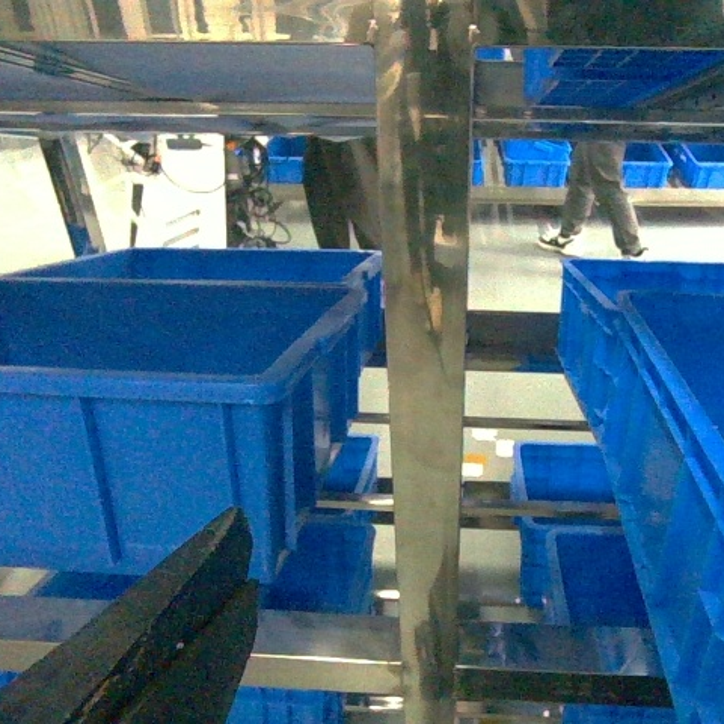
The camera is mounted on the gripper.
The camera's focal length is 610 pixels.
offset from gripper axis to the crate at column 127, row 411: Left by 0.230m, down by 0.162m.
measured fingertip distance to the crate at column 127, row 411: 0.394m.
